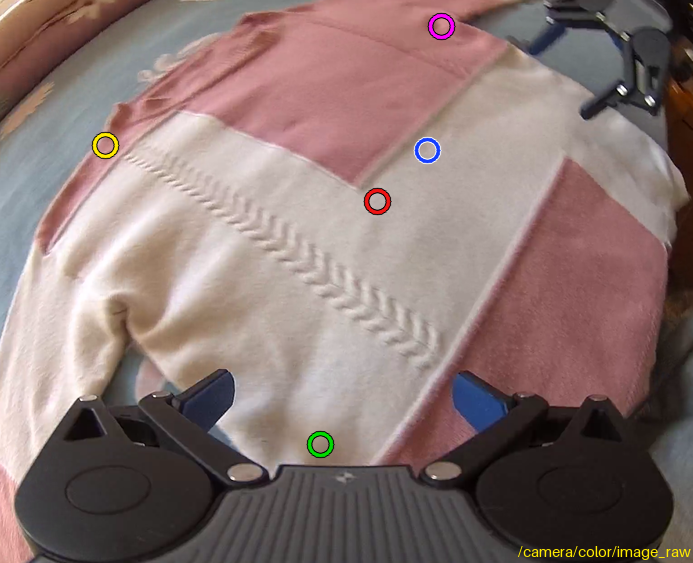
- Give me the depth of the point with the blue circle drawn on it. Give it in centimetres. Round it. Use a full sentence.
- The camera is separated from the point with the blue circle drawn on it by 21 cm.
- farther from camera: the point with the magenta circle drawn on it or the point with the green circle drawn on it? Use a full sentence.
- Between the point with the magenta circle drawn on it and the point with the green circle drawn on it, the object deeper in the scene is the point with the magenta circle drawn on it.
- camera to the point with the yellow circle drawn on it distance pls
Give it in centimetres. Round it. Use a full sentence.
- As far as I can tell, the point with the yellow circle drawn on it is 24 cm from the camera.
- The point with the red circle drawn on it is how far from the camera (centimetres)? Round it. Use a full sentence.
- Along the camera's viewing axis, the point with the red circle drawn on it is 20 cm out.
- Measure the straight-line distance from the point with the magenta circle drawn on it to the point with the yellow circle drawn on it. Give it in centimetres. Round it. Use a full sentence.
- A straight line from the point with the magenta circle drawn on it to the point with the yellow circle drawn on it would be 37 cm long.
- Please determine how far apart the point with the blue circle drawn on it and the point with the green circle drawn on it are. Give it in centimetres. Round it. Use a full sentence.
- The point with the blue circle drawn on it and the point with the green circle drawn on it sit about 19 cm from each other.
